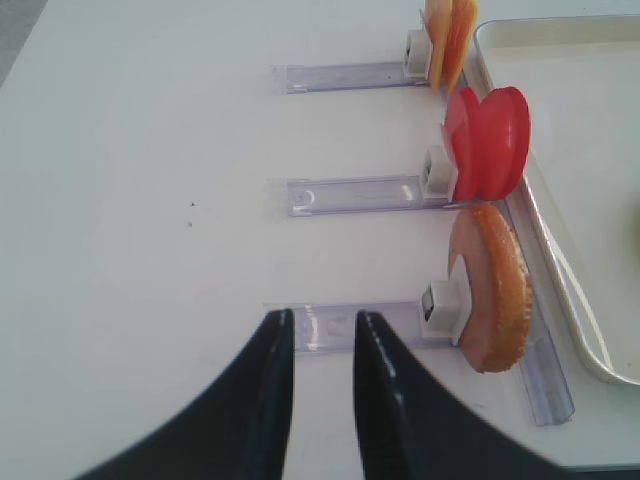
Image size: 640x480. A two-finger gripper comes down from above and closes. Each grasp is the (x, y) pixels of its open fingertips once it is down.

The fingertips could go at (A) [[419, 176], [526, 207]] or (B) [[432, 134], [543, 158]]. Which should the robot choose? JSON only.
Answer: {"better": "B", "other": "slips"}

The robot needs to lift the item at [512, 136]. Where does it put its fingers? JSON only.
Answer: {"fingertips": [[433, 130], [539, 154]]}

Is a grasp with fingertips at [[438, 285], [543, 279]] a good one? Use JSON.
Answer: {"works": true}

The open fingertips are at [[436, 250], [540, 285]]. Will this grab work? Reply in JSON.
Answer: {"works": true}

